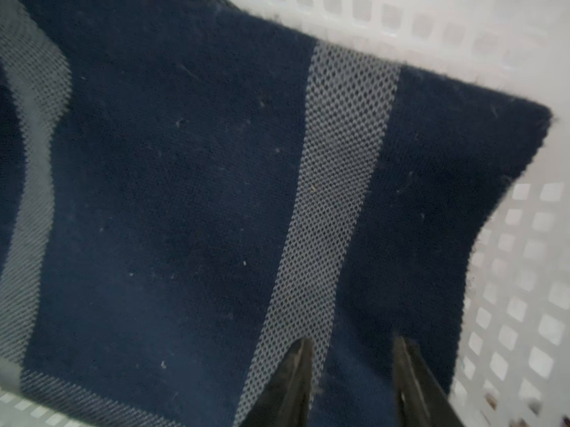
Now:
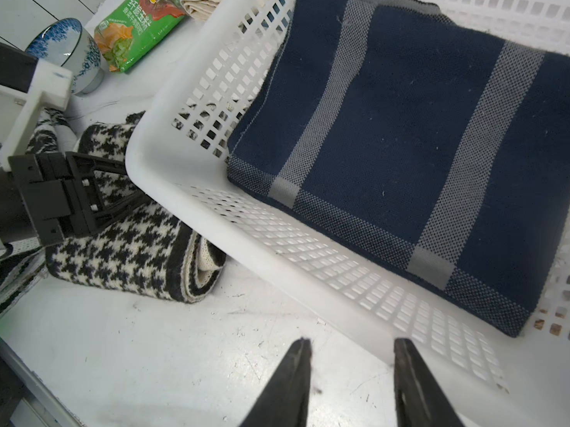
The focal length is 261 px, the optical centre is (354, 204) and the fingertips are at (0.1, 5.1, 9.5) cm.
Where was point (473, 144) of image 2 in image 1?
[306, 245]
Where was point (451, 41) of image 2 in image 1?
[201, 47]
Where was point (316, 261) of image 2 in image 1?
out of view
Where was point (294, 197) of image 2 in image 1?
[18, 385]
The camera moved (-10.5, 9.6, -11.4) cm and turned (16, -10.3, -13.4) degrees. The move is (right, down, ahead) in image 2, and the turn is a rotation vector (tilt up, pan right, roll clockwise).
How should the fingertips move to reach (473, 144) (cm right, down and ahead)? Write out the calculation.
Match in image 1: (306, 245)
Lens distortion: small
With the camera's turn undone = (306, 245) rotated by (-16, 10.3, 13.4) degrees = (334, 315)
Shift in y = 315 − 144 = 171 px
Pixels from centre = 315 − 204 = 111 px
Depth = (focal length × move down − pixels from centre × move ahead) ÷ shift = (261 × 9.6 − 111 × (-11.4)) ÷ 171 = (2505.6 − (-1265.4)) ÷ 171 = 3771 ÷ 171 = 22.1 cm
Right of the camera ≈ 10.1 cm
Down from the camera ≈ -4.8 cm
From the fingertips = (right, down, depth) − fingertips = (10.1, -4.8, 22.1) − (0.1, 5.1, 9.5) = (10.0, -9.9, 12.6) cm
Between the fingers? no
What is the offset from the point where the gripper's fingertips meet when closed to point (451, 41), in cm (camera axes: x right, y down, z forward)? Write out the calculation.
Match in image 1: (201, 47)
Lens distortion: small
With the camera's turn undone = (201, 47) rotated by (-16, 10.3, 13.4) degrees = (297, 121)
Shift in x = 297 − 451 = -154 px
Pixels from centre = 297 − 354 = -57 px
Depth = (focal length × move right − pixels from centre × move ahead) ÷ shift = (261 × (-10.5) − (-57) × (-11.4)) ÷ (-154) = (-2740.5 − 649.8) ÷ (-154) = -3390.3 ÷ (-154) = 22.0 cm
Right of the camera ≈ 8.2 cm
Down from the camera ≈ -12.9 cm
From the fingertips = (right, down, depth) − fingertips = (8.2, -12.9, 22.0) − (0.1, 5.1, 9.5) = (8.1, -18.0, 12.5) cm
Between the fingers? no
